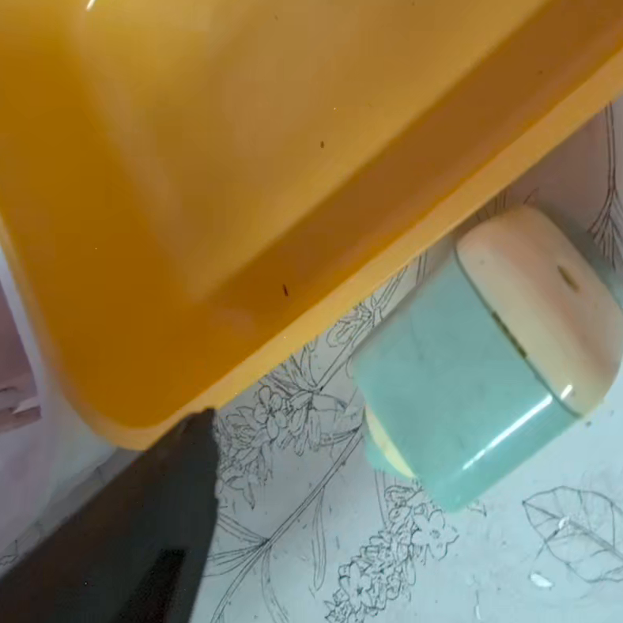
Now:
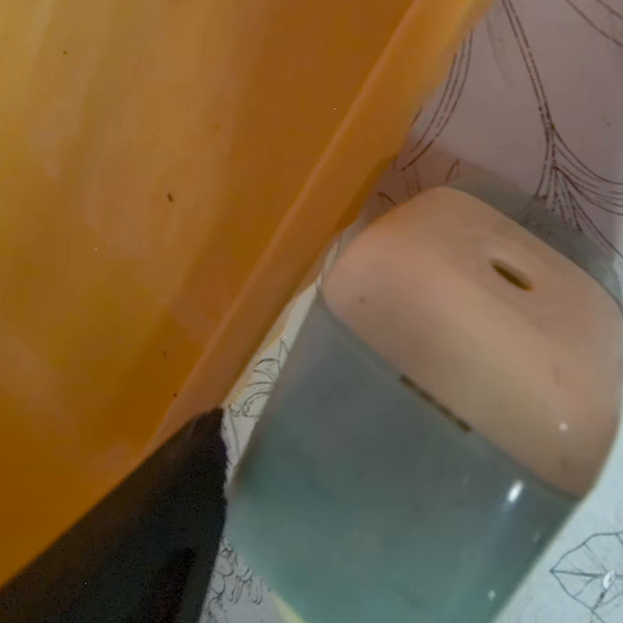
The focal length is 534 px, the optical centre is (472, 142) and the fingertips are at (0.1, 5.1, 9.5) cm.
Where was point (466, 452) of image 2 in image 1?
[519, 367]
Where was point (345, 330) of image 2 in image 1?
[467, 275]
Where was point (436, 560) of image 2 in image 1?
[484, 424]
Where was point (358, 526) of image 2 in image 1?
[441, 390]
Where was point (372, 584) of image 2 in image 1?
[439, 426]
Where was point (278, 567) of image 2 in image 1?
[385, 399]
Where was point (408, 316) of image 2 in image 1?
[505, 279]
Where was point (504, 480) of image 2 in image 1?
[538, 392]
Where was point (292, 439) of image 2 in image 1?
[415, 327]
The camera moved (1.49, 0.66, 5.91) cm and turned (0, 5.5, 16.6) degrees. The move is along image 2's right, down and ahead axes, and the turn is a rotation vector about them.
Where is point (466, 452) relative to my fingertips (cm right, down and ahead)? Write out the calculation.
Match in image 1: (519, 367)
Lens distortion: small
Without the rotation = (519, 367) rotated by (0, -5.5, -16.6) degrees = (530, 350)
Parallax in y = 350 − 452 = -102 px
Pixels from centre = 350 − 142 = 208 px
Depth = (focal length × move down − pixels from centre × move ahead) ÷ parallax = (534 × 0.66 − 208 × 5.91) ÷ (-102) = (352.44 − 1229.28) ÷ (-102) = -876.84 ÷ (-102) = 8.6 cm
Right of the camera ≈ -0.1 cm
Down from the camera ≈ 4.7 cm
From the fingertips = (right, down, depth) − fingertips = (-0.1, 4.7, 8.6) − (0.1, 5.1, 9.5) = (-0.2, -0.4, -0.9) cm
Between the fingers? yes
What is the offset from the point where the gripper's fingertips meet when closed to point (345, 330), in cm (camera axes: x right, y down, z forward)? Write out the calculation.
Match in image 1: (467, 275)
Lens distortion: small
Without the rotation = (467, 275) rotated by (0, -5.5, -16.6) degrees = (455, 279)
Parallax in x = 455 − 345 = 110 px
Pixels from centre = 455 − 472 = -17 px
Depth = (focal length × move right − pixels from centre × move ahead) ÷ parallax = (534 × 1.49 − (-17) × 5.91) ÷ 110 = (795.66 − (-100.47)) ÷ 110 = 896.13 ÷ 110 = 8.1 cm
Right of the camera ≈ -1.9 cm
Down from the camera ≈ 2.7 cm
From the fingertips = (right, down, depth) − fingertips = (-1.9, 2.7, 8.1) − (0.1, 5.1, 9.5) = (-2.0, -2.4, -1.4) cm
Between the fingers? no
